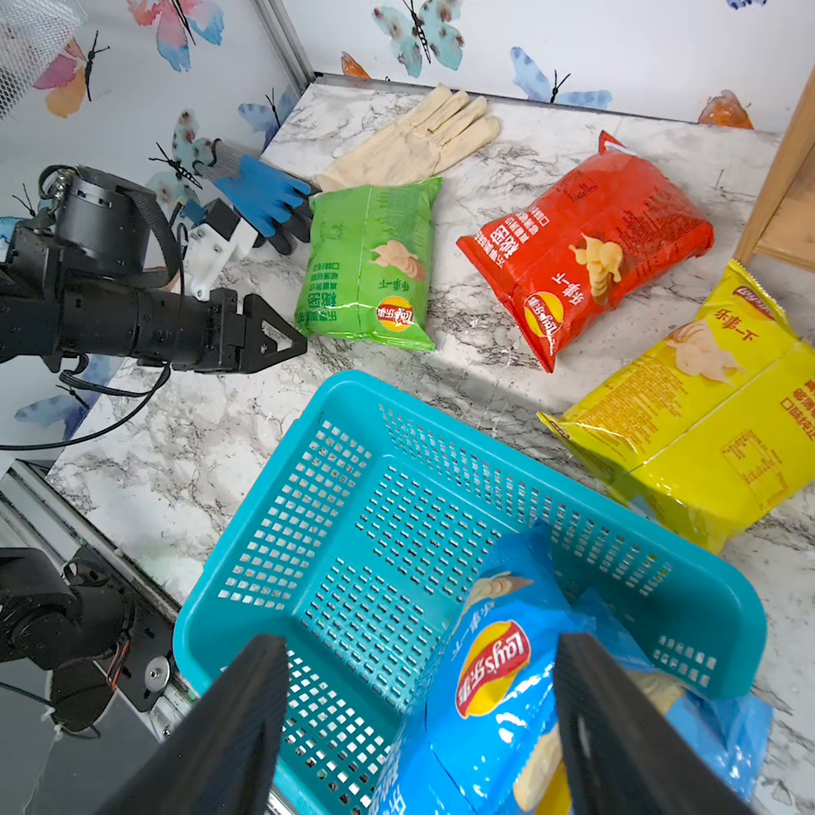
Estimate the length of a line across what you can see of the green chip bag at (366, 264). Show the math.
True size ≈ 16.8 cm
Opposite edges: (364, 339), (370, 186)
Size in pixels = sqrt((370 - 364)^2 + (339 - 186)^2) = 153 px
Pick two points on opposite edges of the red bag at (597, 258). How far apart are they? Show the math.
True size ≈ 11.9 cm
Opposite edges: (546, 192), (626, 294)
Size in pixels = sqrt((626 - 546)^2 + (294 - 192)^2) = 130 px
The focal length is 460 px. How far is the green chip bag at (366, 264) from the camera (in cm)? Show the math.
Distance = focal length * true size / size in pixels = 460 * 16.8 / 153 = 50.5 cm
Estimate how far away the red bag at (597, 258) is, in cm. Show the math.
Distance = focal length * true size / size in pixels = 460 * 11.9 / 130 = 42.1 cm
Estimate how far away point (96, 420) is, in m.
0.631
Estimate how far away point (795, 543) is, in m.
0.354
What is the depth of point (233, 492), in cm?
52.1
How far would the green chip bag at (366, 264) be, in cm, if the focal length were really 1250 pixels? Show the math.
Distance = focal length * true size / size in pixels = 1250 * 16.8 / 153 = 137.3 cm
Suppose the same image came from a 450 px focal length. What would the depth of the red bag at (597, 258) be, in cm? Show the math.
Distance = focal length * true size / size in pixels = 450 * 11.9 / 130 = 41.2 cm
